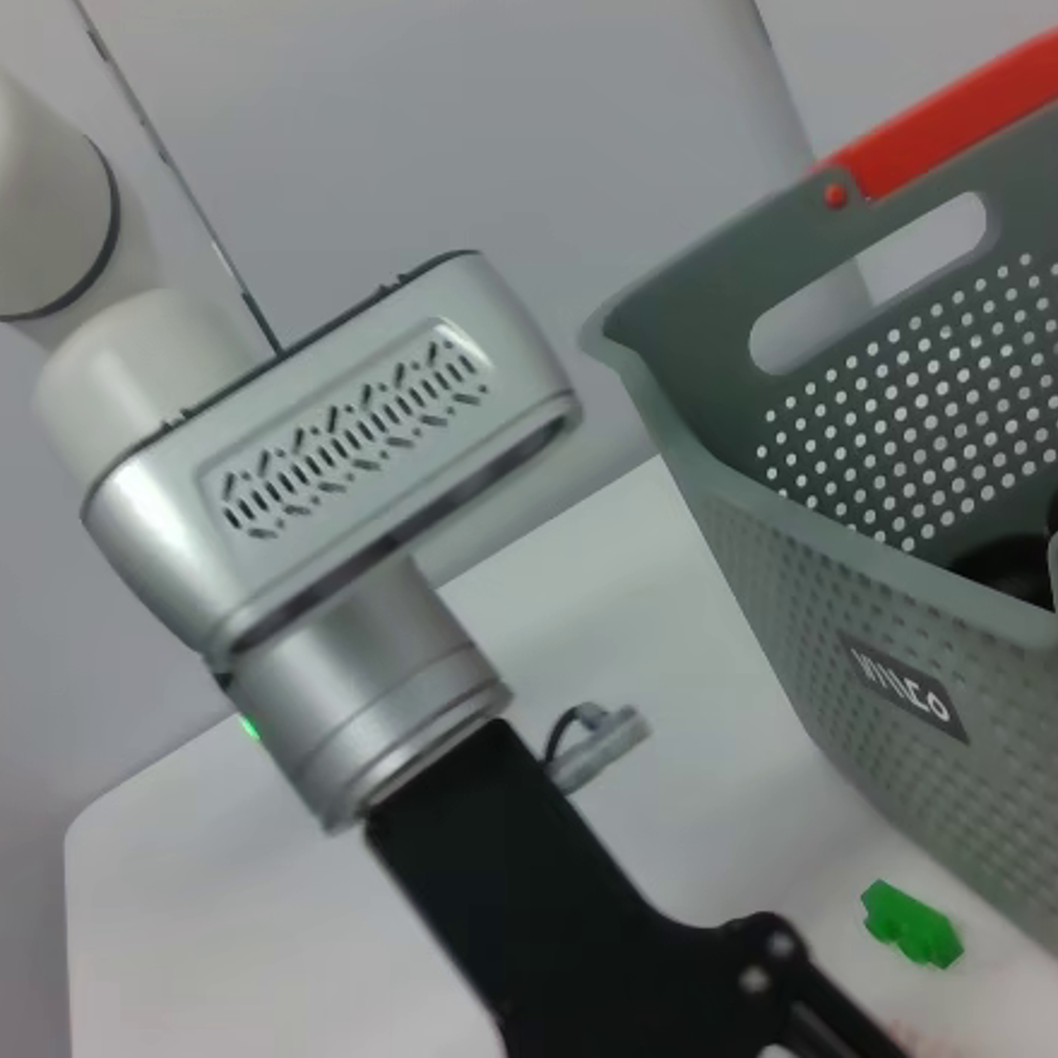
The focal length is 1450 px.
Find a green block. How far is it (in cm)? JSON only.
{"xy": [900, 919], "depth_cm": 46.1}
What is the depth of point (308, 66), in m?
0.780
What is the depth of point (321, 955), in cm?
61.2
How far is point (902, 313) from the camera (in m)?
0.574
